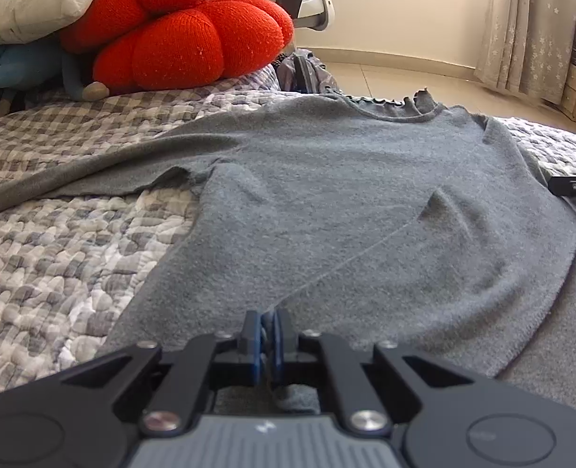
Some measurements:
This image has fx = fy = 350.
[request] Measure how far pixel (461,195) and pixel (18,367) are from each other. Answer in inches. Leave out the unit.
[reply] 12.7
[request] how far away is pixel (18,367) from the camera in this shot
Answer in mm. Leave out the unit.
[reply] 148
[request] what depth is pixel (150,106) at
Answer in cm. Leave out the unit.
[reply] 43.2
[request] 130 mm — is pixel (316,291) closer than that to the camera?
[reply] no
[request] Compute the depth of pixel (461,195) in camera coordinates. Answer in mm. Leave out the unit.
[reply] 247
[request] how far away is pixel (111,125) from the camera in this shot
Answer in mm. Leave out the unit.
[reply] 400
